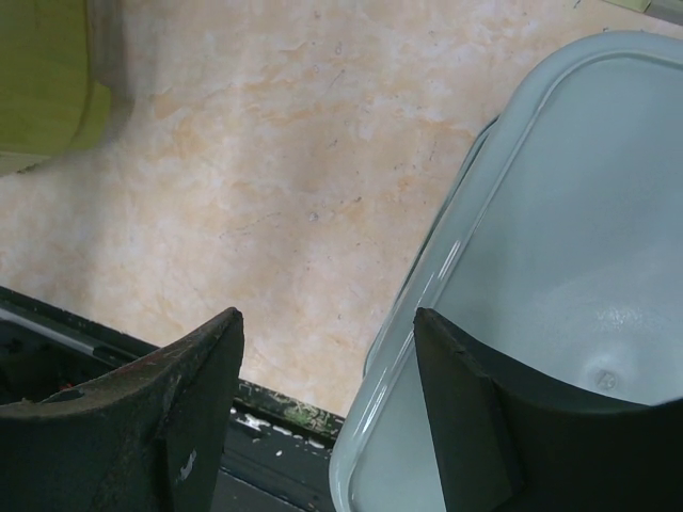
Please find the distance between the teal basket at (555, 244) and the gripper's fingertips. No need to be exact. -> 86 millimeters.
